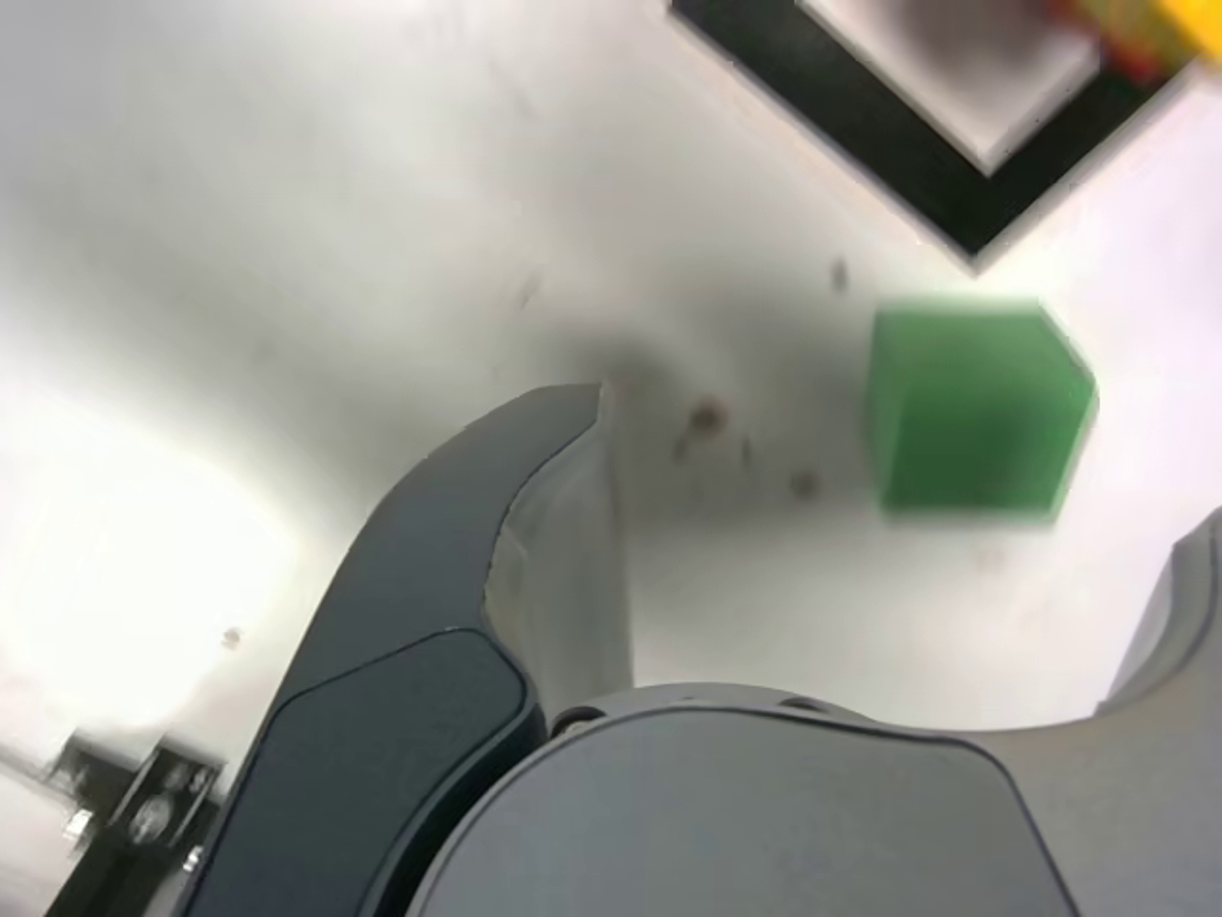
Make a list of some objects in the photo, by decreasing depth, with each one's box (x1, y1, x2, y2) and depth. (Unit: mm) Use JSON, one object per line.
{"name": "green cube", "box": [869, 302, 1096, 514], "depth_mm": 163}
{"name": "black square frame", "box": [670, 0, 1167, 258], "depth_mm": 159}

